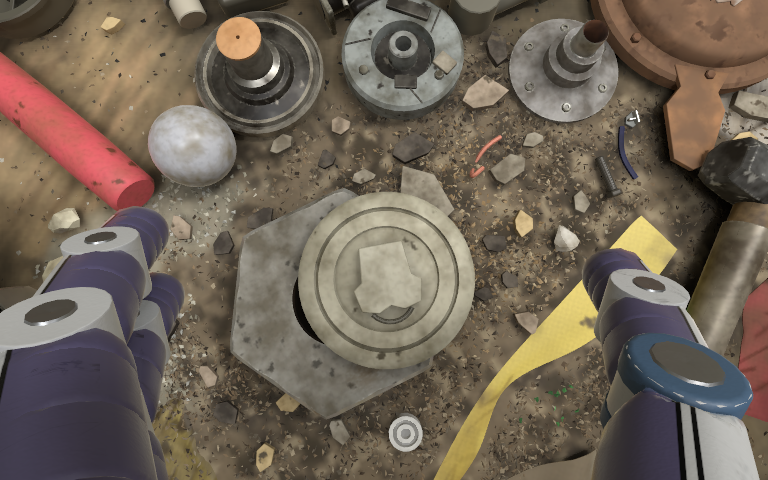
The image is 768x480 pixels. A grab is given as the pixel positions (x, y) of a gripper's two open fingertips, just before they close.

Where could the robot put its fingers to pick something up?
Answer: [[590, 148], [617, 207]]

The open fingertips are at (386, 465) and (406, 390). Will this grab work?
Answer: Yes

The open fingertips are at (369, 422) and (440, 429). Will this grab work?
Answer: Yes

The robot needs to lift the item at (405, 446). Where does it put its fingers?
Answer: [[374, 433], [434, 426]]

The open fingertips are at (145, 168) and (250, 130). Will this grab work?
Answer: Yes

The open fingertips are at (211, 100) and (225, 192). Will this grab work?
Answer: Yes

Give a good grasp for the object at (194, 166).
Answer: [[166, 193], [231, 108]]

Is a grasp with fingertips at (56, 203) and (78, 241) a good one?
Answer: Yes

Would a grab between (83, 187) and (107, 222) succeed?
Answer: No

